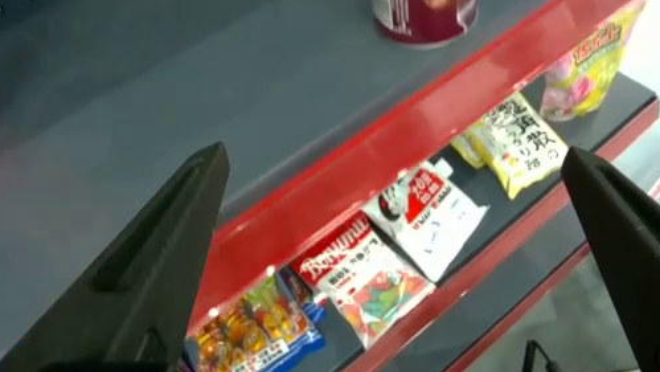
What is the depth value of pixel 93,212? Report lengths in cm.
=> approx. 25.2 cm
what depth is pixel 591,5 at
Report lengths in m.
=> approx. 0.275 m
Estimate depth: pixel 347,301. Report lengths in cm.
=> approx. 59.5 cm
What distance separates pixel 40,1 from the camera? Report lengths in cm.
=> approx. 38.5 cm
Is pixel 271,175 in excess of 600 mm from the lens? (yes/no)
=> no
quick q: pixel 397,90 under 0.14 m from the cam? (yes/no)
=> no
